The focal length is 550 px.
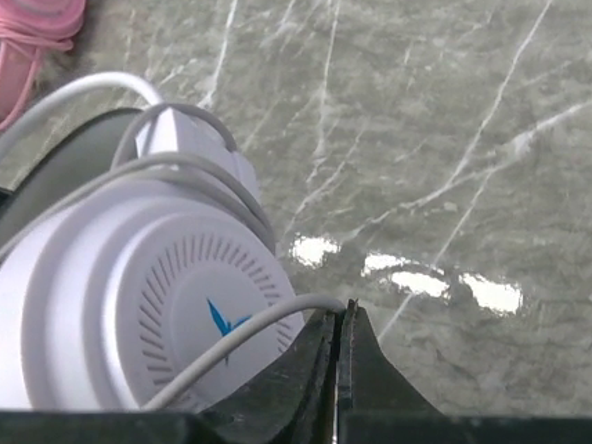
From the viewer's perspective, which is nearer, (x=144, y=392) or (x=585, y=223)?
(x=144, y=392)

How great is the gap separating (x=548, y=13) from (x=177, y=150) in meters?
0.263

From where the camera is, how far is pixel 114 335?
0.439 feet

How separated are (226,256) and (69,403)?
6.2 centimetres

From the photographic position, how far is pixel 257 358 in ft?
0.541

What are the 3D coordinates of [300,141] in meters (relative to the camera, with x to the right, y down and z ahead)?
(0.004, -0.059, 0.408)

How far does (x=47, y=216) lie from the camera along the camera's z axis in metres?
0.171

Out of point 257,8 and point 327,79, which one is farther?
point 257,8

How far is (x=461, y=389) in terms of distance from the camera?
0.979ft

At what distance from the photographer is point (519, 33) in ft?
1.098

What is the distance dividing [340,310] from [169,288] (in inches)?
1.89

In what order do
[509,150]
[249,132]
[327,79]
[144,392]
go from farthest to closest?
[249,132], [327,79], [509,150], [144,392]

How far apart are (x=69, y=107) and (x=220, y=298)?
48.0 centimetres

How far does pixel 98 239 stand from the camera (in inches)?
5.76

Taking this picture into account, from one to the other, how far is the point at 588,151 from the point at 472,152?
0.222 feet

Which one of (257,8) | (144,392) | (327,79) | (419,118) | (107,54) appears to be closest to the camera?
(144,392)

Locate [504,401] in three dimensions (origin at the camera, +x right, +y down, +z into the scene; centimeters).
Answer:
(11.4, 9.9, 28.3)

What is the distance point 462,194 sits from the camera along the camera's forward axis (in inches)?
12.92

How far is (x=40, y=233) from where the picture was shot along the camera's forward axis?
14.8cm

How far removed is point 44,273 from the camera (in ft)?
0.457

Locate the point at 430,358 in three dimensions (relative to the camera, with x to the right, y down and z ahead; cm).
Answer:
(8.0, 8.1, 31.2)

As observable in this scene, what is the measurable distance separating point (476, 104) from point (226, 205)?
0.215 m
